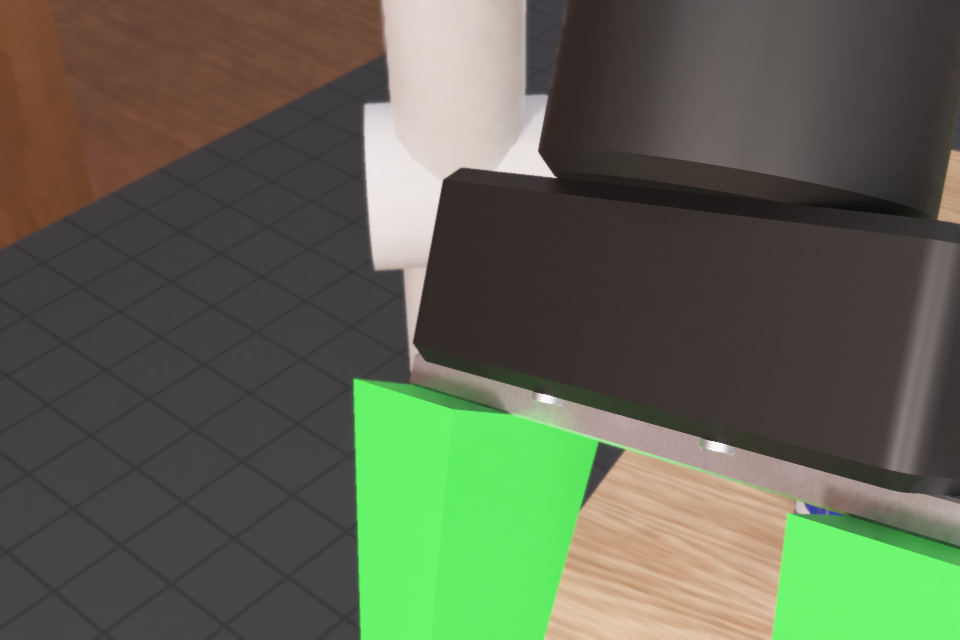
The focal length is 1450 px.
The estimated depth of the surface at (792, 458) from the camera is 185 millimetres.
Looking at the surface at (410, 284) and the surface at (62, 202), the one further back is the surface at (62, 202).
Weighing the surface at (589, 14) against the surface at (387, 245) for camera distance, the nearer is the surface at (589, 14).
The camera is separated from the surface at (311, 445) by 607 millimetres.
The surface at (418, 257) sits 479 millimetres from the camera.
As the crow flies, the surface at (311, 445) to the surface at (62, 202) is 980 millimetres.
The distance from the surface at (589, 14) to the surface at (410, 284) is 307 millimetres.
